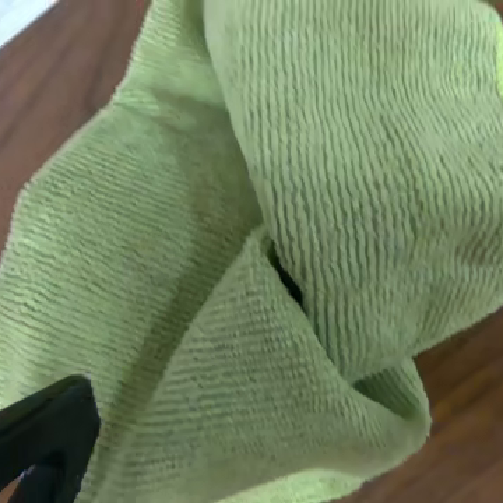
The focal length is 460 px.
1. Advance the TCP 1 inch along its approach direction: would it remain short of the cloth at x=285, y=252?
nope
